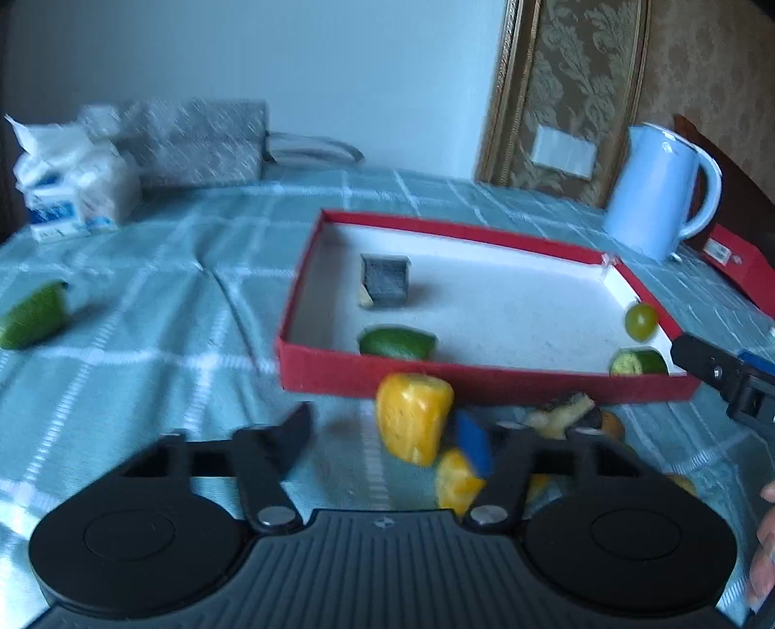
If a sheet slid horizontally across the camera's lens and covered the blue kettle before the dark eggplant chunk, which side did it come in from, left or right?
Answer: right
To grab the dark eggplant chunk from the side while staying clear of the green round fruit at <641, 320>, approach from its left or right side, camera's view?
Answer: left
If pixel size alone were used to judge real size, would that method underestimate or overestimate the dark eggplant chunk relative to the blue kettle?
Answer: overestimate
